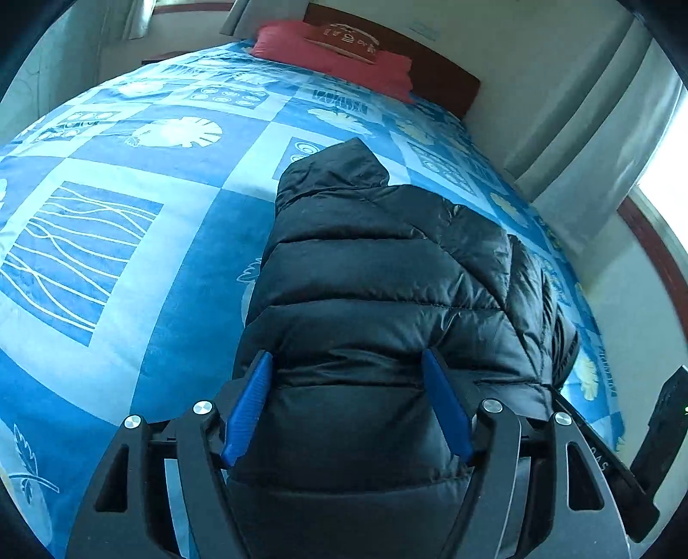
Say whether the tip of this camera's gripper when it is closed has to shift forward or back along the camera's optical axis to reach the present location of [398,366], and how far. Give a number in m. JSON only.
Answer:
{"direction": "back", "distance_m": 0.020}

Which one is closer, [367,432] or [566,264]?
[367,432]

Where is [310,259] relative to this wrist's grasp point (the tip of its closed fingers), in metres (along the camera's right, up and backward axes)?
(-0.017, 0.049, -0.002)

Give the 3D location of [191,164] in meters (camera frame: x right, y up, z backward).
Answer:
(-0.173, 0.138, -0.238)

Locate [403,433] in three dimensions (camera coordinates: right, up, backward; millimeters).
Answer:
(23, -59, -93)

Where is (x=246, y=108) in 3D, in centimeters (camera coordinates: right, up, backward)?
(-18.0, 32.6, -37.5)

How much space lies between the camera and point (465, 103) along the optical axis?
1251 mm

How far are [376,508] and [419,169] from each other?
1.693ft

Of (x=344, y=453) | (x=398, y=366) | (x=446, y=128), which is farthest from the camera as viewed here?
(x=446, y=128)

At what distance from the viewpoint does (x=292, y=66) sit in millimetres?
800

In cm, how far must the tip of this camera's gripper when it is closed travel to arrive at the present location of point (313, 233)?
6.8

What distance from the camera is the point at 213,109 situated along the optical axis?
33.6 centimetres

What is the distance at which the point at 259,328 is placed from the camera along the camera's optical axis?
0.385 ft

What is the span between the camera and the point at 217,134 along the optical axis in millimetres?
293

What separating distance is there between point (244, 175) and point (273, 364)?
0.23 metres

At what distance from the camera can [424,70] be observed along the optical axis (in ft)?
3.68

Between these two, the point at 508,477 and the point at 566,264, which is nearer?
the point at 508,477

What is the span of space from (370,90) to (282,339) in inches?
46.73

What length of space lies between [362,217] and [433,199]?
5.5 centimetres

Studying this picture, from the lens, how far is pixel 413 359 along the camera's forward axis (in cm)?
11.2

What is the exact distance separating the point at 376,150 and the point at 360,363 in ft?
1.44

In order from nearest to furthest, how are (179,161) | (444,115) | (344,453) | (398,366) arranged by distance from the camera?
(344,453) < (398,366) < (179,161) < (444,115)

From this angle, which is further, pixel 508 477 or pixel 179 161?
pixel 179 161

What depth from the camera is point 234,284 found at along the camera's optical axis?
18.9 cm

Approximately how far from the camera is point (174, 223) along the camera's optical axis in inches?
7.55

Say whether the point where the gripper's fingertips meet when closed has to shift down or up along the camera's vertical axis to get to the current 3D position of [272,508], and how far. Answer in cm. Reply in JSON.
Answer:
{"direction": "down", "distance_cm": 5.0}

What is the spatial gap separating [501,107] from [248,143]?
4.545ft
